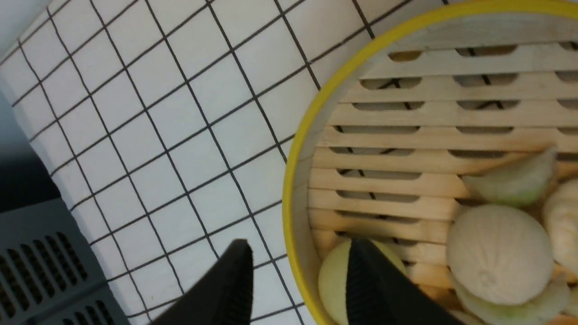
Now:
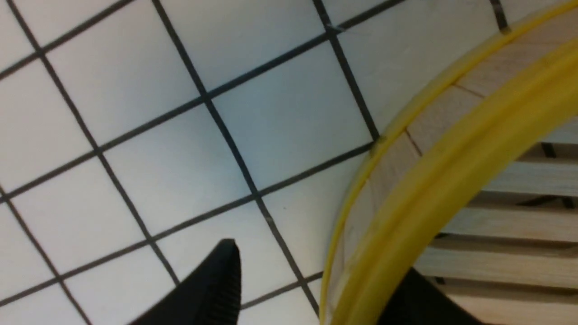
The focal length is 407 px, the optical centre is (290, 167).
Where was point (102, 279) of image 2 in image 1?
[209, 188]
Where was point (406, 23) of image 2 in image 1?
[337, 61]
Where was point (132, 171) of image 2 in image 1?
[225, 133]
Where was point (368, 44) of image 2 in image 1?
[322, 71]
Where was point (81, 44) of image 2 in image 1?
[208, 78]
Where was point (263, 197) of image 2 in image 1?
[281, 143]
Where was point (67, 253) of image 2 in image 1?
[195, 175]
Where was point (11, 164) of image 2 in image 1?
[175, 133]
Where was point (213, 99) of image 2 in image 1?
[259, 98]
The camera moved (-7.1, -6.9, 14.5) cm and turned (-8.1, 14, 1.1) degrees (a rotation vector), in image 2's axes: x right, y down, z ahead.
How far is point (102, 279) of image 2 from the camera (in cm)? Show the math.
Match in image 1: (209, 188)
Lens distortion: small
Without the rotation = (209, 188) rotated by (8.1, -14, -1.1) degrees = (97, 132)
Disparity in y = 132 - 279 = -147 px
Pixels from centre = 132 - 167 = -35 px
Depth = (focal length * move down - pixels from centre * move ahead) / disparity = (407 * (-6.9) - (-35) * 14.5) / (-147) = (-2808.3 - (-507.5)) / (-147) = -2300.8 / (-147) = 15.7 cm
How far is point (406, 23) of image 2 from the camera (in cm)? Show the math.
Match in image 1: (337, 61)
Lens distortion: small
Without the rotation = (337, 61) rotated by (8.1, -14, -1.1) degrees = (234, -4)
Disparity in x = 234 - 406 = -172 px
Pixels from centre = 234 - 290 = -56 px
Depth = (focal length * move right - pixels from centre * move ahead) / disparity = (407 * (-7.1) - (-56) * 14.5) / (-172) = (-2889.7 - (-812)) / (-172) = -2077.7 / (-172) = 12.1 cm
